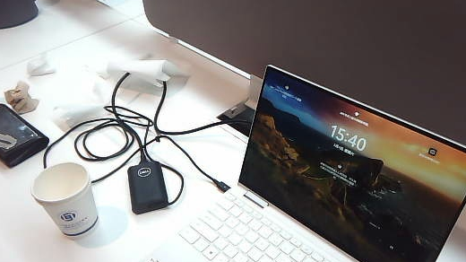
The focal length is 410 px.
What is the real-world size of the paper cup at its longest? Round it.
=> 11 centimeters
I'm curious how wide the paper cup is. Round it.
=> 7 centimeters
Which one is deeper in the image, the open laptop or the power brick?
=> the power brick
